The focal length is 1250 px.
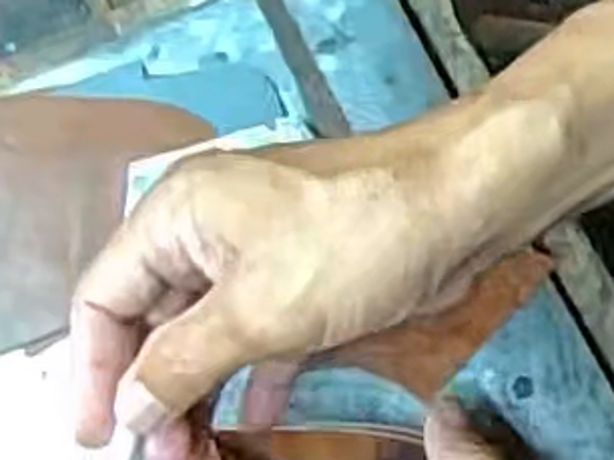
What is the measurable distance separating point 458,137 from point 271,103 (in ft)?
0.576

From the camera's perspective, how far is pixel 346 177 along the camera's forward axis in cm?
33.3

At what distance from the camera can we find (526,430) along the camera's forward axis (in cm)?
44.0

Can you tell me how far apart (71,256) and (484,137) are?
21.3 cm

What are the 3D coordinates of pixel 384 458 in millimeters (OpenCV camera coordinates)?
(27, 78, 432)

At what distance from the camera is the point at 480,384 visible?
0.447m

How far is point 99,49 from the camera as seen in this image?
20.53 inches

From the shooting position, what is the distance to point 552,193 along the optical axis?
13.26 inches

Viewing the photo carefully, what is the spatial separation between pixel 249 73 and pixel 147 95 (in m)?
0.042

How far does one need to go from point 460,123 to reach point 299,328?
69mm

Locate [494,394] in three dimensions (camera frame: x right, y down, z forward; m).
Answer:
(0.067, 0.059, 0.446)

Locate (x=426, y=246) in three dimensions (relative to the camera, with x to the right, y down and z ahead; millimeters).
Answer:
(32, 4, 330)

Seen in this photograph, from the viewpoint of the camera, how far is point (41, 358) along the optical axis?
479mm

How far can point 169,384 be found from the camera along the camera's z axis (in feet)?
1.176

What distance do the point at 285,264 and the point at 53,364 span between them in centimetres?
17.6

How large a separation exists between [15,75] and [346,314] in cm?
24.7

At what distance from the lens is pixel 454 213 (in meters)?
0.329

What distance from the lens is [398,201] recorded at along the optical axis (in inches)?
12.88
